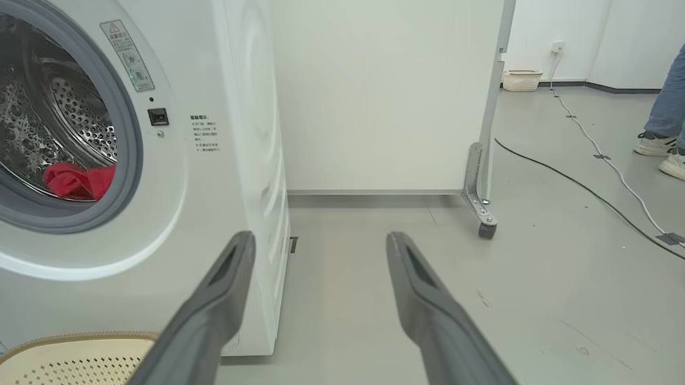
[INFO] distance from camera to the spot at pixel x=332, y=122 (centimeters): 96.8
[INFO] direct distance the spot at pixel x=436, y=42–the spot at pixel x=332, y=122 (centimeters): 32.7
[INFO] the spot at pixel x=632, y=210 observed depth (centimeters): 112.7
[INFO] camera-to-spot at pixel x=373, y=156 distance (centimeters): 102.6
